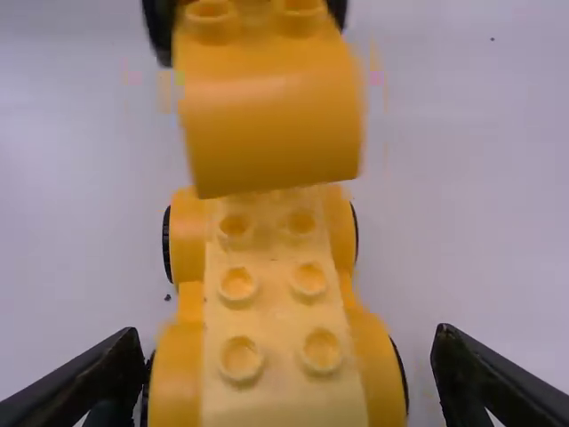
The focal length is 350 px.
I want to know how far pixel (250, 207) is from the camera. In millimeters, please. Number only. 89
As seen in the photo, which lies farther from the camera: pixel (532, 28) or pixel (230, 35)? pixel (532, 28)
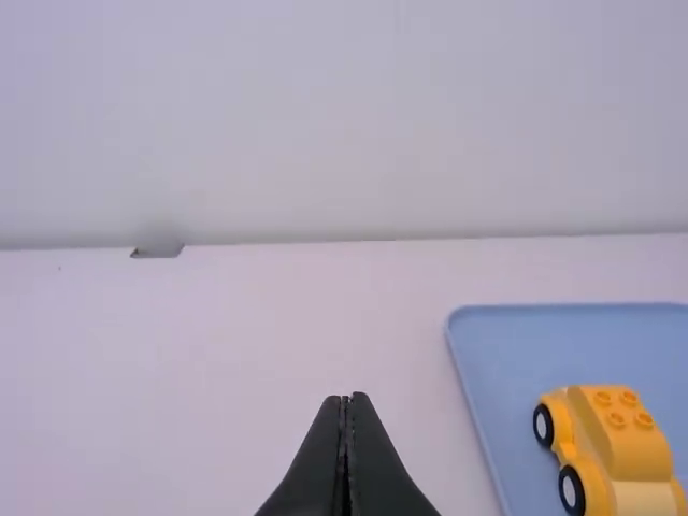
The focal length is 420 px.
I want to know how far pixel (395, 80) is from the camera. In millimeters, please. Number only. 514
As seen in the photo, which lies farther from the camera: pixel (380, 22) or pixel (88, 428)? pixel (380, 22)
